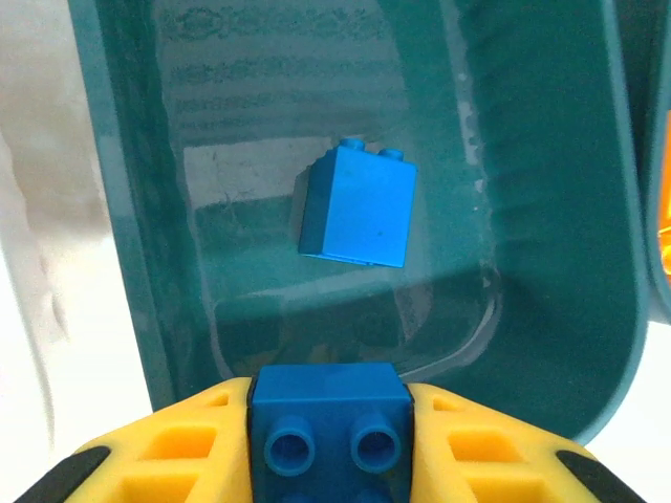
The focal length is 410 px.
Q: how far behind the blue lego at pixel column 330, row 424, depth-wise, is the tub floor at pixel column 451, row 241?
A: ~11.7 cm
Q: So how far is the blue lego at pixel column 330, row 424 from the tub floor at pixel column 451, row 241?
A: ~13.6 cm
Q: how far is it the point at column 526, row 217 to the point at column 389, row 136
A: ~7.0 cm
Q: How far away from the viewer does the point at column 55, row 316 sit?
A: ~14.4 cm
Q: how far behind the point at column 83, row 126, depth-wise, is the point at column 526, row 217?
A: ~3.1 cm
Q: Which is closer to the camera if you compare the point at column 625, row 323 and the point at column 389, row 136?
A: the point at column 625, row 323
